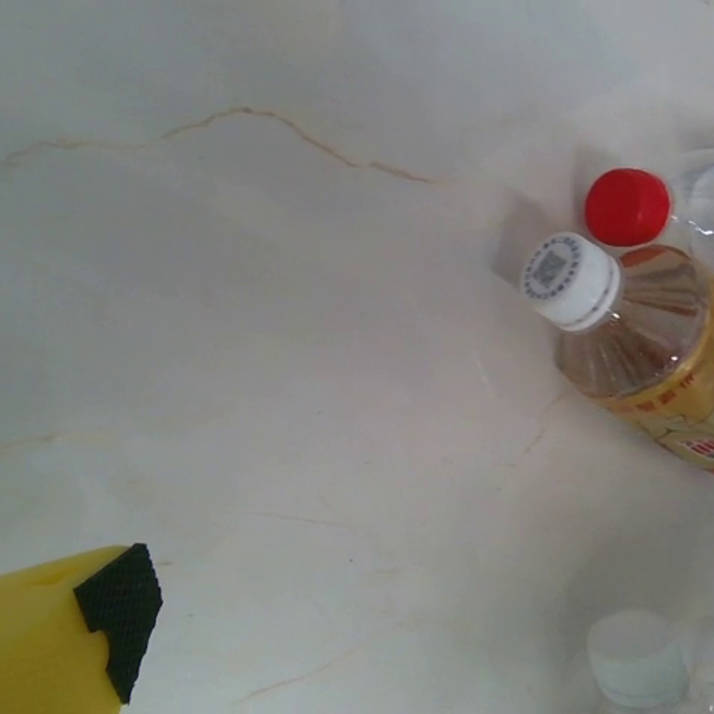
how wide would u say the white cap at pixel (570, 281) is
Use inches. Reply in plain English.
In reality, the white cap at pixel (570, 281) is 1.3 inches wide.
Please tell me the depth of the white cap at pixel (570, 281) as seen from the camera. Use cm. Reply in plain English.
The estimated depth of the white cap at pixel (570, 281) from the camera is 19.0 centimeters.
